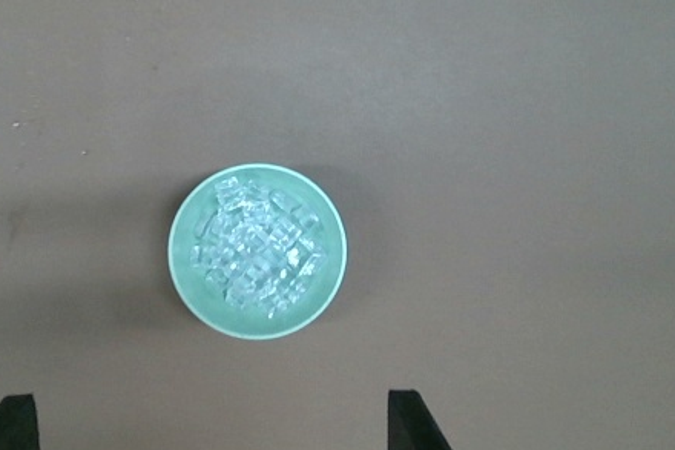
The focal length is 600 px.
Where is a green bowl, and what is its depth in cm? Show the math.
Position in the image: (250, 323)
Edges: (169, 251), (345, 251)
Span in pixels = 345 − 169 = 176 px
True span ≈ 13.6 cm
Depth = focal length × true span ÷ span in pixels = 600 × 13.6 ÷ 176 = 46.4 cm
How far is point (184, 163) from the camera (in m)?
0.495
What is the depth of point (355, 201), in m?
0.498
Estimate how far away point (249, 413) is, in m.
0.515
